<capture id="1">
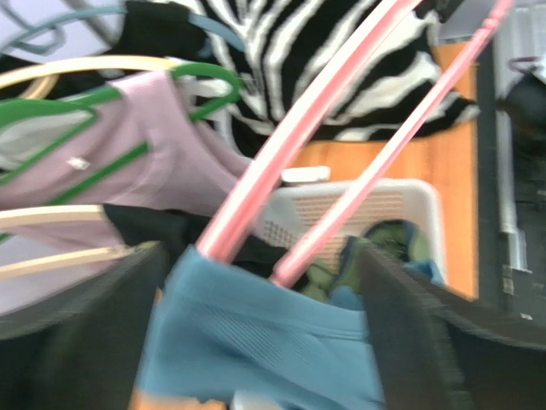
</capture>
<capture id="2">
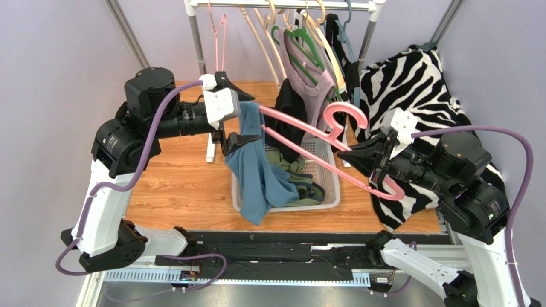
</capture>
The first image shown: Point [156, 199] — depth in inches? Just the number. 18.8
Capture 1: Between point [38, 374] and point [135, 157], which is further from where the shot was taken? point [135, 157]
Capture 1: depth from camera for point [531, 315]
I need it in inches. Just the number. 20.3
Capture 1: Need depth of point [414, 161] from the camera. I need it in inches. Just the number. 26.7
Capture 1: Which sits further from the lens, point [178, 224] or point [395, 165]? point [395, 165]
